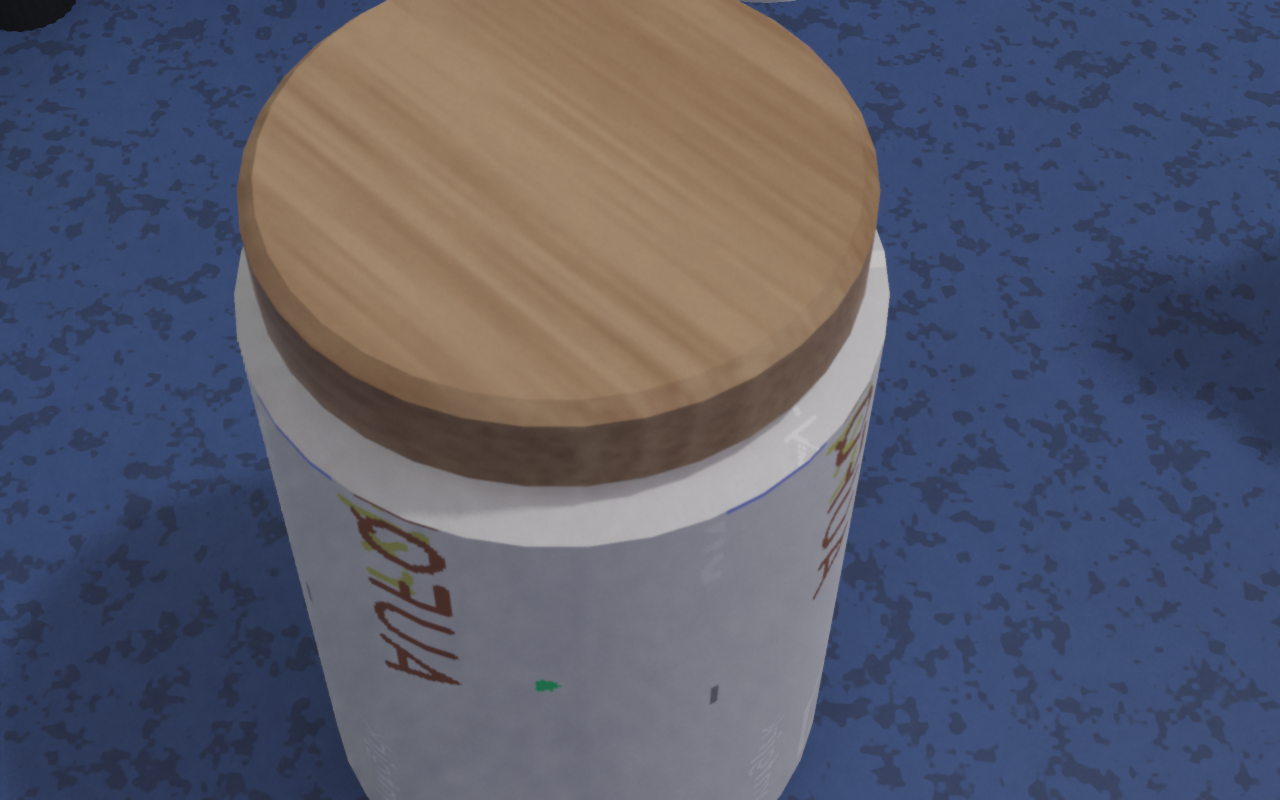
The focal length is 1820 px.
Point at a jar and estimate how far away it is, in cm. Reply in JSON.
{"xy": [564, 387], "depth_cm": 19.0}
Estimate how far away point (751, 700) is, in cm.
24.9
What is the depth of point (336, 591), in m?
0.232
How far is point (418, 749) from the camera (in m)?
0.253
